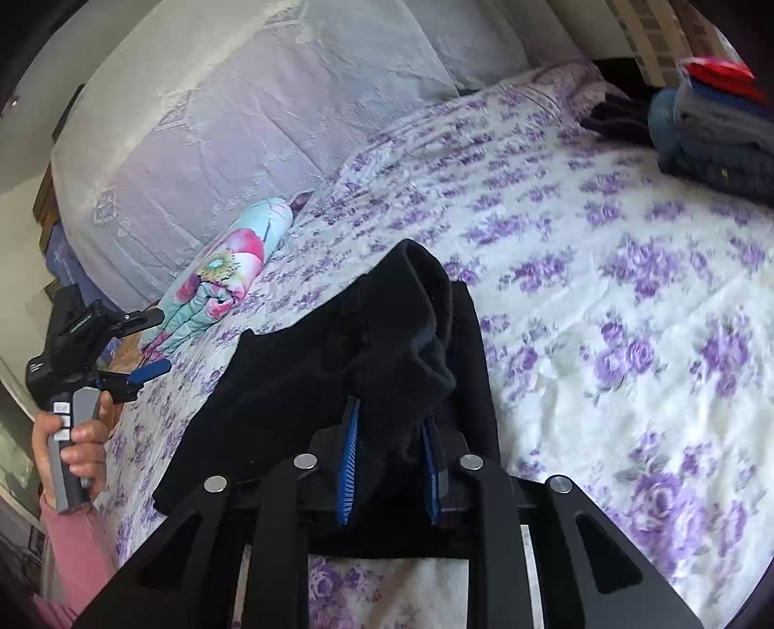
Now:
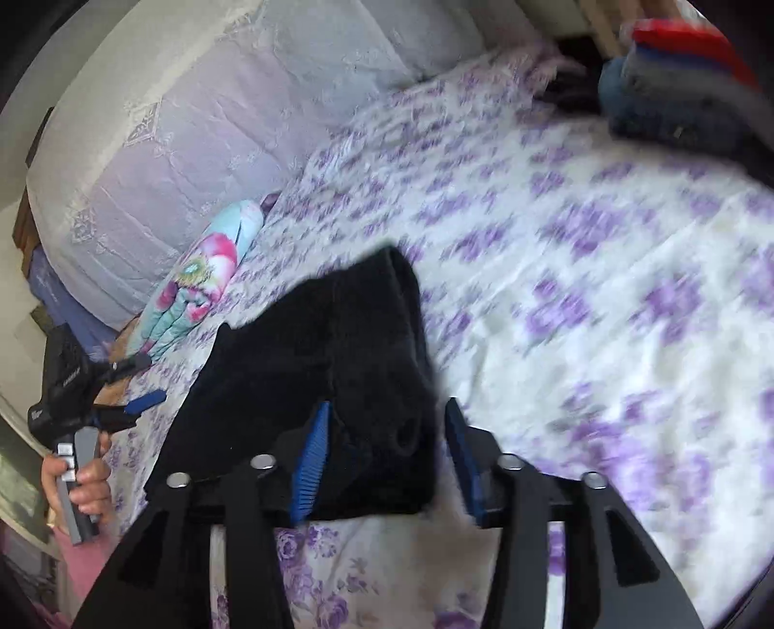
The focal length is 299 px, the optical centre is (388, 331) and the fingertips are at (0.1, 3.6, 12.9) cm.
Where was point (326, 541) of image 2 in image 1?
[370, 584]
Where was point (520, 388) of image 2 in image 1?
[591, 436]
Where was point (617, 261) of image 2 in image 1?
[676, 307]
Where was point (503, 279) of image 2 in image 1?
[568, 317]
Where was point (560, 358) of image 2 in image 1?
[629, 406]
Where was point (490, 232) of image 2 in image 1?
[549, 263]
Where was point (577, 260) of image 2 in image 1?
[640, 303]
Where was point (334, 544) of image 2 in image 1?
[380, 588]
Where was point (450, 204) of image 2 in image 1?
[501, 226]
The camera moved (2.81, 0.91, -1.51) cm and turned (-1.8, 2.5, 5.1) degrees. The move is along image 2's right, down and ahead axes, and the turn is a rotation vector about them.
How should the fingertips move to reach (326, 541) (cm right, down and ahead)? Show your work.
Same point in image 1: (370, 584)
Lens distortion: too large to triangulate
Estimated depth ≈ 11.5 cm
Right of the camera ≈ -2.9 cm
Down from the camera ≈ 10.1 cm
From the fingertips = (right, down, depth) - fingertips = (-2.9, 10.1, 11.5) - (0.1, 3.6, 12.9) = (-3.0, 6.5, -1.4) cm
Between the fingers? no
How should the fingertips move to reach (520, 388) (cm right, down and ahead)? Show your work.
Same point in image 1: (591, 436)
Lens distortion: too large to triangulate
Estimated depth ≈ 12.3 cm
Right of the camera ≈ 5.9 cm
Down from the camera ≈ 2.6 cm
From the fingertips = (right, down, depth) - fingertips = (5.9, 2.6, 12.3) - (0.1, 3.6, 12.9) = (5.8, -1.0, -0.6) cm
Between the fingers? no
